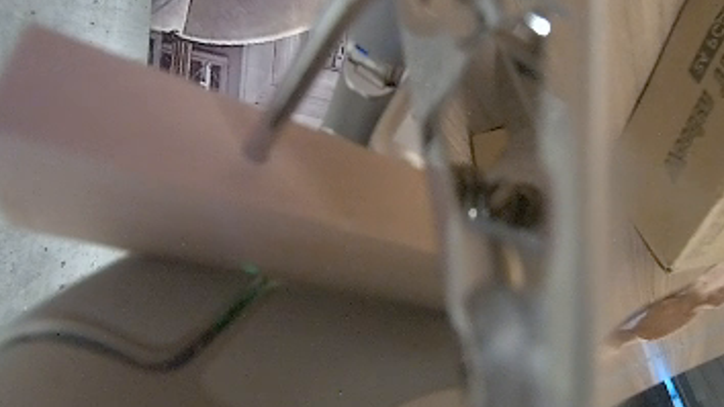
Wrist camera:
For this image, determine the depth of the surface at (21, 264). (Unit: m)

It's 0.682 metres away.

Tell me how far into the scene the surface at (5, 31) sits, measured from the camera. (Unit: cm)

It's about 57.2 centimetres away.

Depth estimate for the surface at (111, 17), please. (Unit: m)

0.686 metres from the camera.

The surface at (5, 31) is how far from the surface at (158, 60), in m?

About 0.140 metres apart.

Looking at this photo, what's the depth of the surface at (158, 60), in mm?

Its depth is about 639 millimetres.

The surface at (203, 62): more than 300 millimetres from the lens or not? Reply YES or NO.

YES

